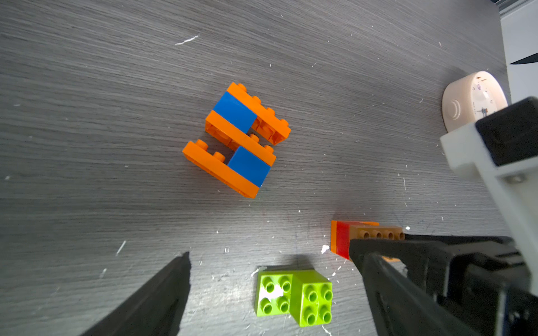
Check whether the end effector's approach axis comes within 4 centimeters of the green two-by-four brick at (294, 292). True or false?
false

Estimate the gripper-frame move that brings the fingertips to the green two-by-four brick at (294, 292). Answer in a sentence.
Move the gripper 2.0 centimeters to the right, 8.9 centimeters down and 4.1 centimeters forward.

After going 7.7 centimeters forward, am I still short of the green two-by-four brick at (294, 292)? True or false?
false

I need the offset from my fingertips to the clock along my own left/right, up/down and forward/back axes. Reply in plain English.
Looks like 32.3 centimeters to the right, 4.1 centimeters up and 24.9 centimeters forward.

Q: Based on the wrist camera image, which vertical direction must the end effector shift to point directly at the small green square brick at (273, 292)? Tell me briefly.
Down, as the camera sees it.

